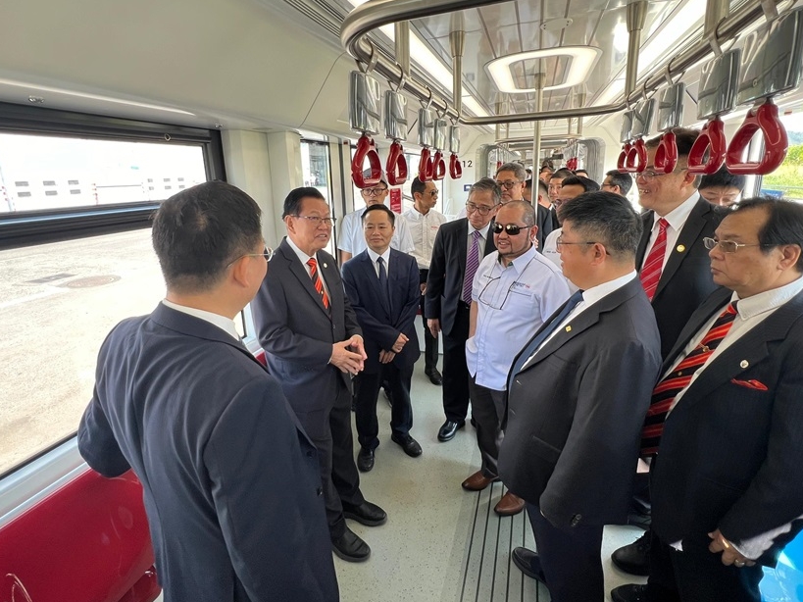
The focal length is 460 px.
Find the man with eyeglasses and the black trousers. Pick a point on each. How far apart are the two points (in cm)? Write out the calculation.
Man with eyeglasses: pixel (668, 281), depth ≈ 161.6 cm
Black trousers: pixel (335, 458), depth ≈ 187.5 cm
Difference in the image plane ≈ 139.6 cm
Depth difference = 187.5 − 161.6 = 25.9 cm
Distance = √(difference in the image plane² + depth difference²) = √(139.6² + 25.9²) = 142.0 cm
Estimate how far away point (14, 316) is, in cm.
151.8
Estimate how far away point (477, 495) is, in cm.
207.3
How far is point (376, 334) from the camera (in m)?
2.153
